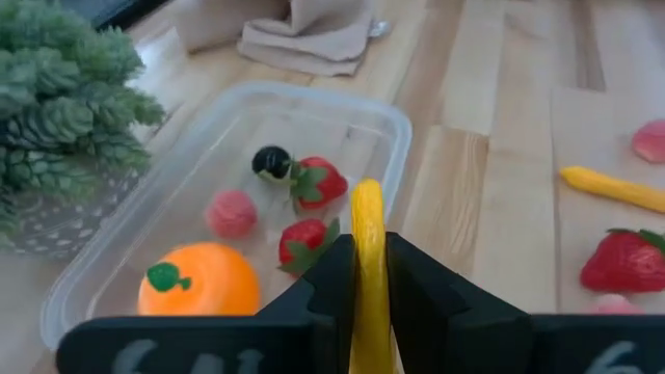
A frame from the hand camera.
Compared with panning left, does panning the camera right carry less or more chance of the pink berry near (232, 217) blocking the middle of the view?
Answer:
less
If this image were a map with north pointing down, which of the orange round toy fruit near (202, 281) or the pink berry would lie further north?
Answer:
the orange round toy fruit
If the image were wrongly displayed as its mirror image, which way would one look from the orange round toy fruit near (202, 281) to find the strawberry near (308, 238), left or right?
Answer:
left
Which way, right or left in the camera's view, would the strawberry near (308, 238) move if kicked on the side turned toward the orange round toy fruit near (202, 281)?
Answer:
right
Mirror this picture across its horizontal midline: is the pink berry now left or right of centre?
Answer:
left
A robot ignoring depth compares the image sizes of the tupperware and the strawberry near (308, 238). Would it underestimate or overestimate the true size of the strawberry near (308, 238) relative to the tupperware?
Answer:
overestimate
